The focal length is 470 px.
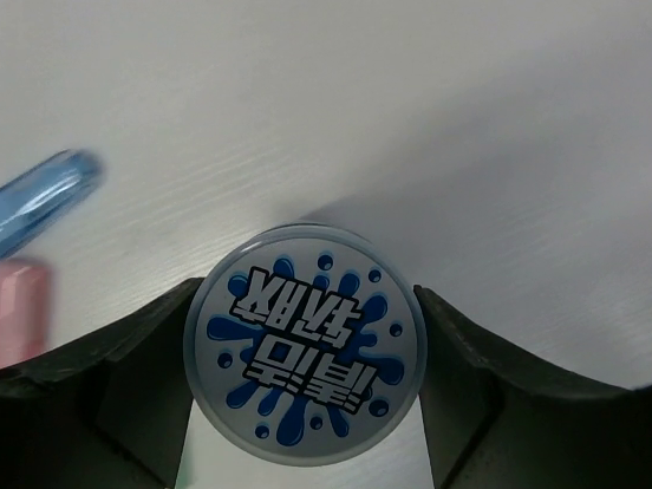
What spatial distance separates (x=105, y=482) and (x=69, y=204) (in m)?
0.169

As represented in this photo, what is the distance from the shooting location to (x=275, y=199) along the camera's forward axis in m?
0.211

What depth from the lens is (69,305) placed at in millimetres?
220

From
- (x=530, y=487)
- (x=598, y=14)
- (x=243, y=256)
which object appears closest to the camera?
(x=530, y=487)

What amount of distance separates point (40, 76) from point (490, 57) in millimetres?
205

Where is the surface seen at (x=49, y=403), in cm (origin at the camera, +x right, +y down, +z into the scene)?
(-3.8, 2.2, 6.4)

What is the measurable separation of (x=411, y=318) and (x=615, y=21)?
0.172m

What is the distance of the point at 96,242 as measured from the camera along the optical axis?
8.55 inches

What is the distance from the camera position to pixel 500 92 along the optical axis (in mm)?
201

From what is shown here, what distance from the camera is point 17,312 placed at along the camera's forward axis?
21.2 centimetres

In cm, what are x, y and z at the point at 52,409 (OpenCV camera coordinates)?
(-3.9, 2.3, 6.5)

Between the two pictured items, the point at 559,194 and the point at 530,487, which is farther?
the point at 559,194

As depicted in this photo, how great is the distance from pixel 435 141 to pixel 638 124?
88mm

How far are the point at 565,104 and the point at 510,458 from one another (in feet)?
0.588

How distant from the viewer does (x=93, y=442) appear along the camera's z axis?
77mm

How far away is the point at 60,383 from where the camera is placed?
0.226 feet

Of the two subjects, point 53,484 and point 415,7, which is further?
point 415,7

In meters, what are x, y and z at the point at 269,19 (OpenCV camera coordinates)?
(-0.025, -0.100, 0.205)

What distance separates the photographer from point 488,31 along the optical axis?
19.9cm

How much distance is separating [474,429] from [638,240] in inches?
6.58

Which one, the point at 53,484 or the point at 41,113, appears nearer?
the point at 53,484

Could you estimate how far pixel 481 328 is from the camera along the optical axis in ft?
0.340

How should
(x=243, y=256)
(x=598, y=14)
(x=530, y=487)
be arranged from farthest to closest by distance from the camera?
1. (x=598, y=14)
2. (x=243, y=256)
3. (x=530, y=487)
